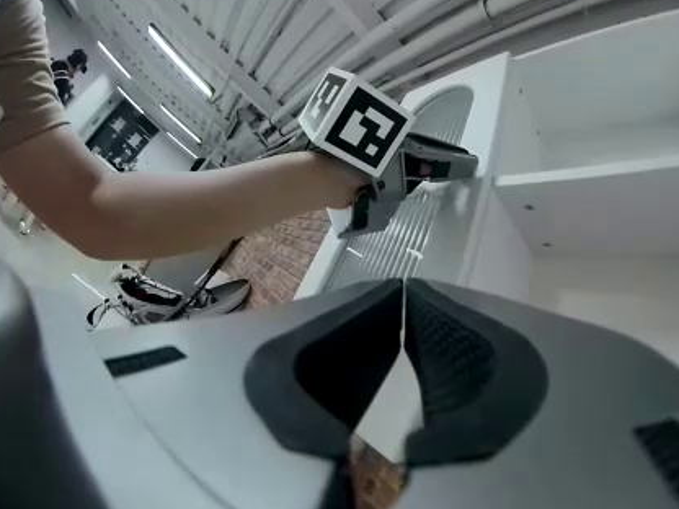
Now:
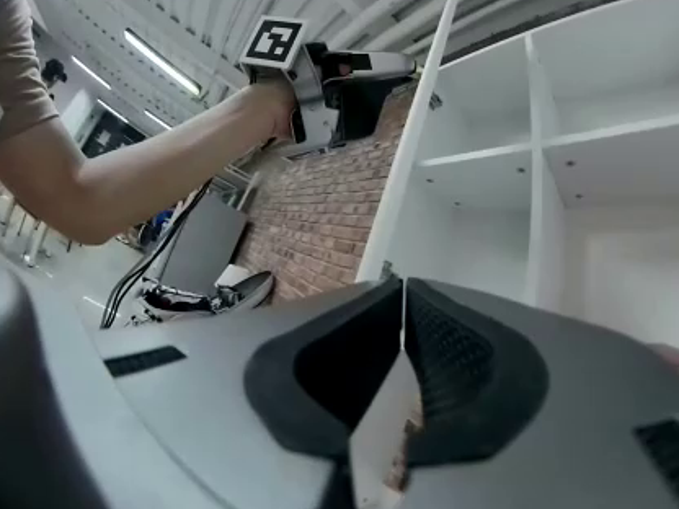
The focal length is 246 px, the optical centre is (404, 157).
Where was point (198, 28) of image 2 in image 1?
[218, 33]
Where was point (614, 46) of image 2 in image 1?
[606, 77]
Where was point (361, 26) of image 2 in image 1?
[366, 48]
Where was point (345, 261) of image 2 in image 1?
hidden
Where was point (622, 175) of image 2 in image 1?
[596, 225]
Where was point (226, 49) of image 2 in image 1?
[241, 57]
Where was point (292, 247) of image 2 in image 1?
[273, 259]
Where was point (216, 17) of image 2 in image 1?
[235, 24]
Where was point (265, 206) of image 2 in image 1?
hidden
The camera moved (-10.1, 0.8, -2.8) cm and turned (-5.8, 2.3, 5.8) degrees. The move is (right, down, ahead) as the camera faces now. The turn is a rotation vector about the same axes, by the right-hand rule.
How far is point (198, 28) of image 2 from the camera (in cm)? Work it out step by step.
Same point in image 1: (218, 33)
Lens distortion: too large to triangulate
Depth: about 202.0 cm
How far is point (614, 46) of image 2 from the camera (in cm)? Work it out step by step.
Same point in image 1: (606, 77)
Lens distortion: too large to triangulate
Depth: about 42.6 cm
